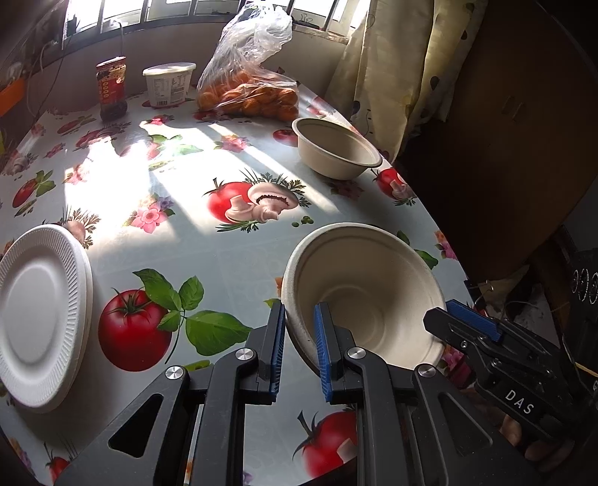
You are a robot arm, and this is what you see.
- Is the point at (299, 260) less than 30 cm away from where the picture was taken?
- yes
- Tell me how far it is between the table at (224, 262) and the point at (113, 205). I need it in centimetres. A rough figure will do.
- 16 cm
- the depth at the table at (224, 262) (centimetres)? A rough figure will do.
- 19 cm
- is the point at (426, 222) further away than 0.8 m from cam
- no
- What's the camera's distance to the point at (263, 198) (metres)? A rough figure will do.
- 0.25 m
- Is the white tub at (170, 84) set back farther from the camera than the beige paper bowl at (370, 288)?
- yes
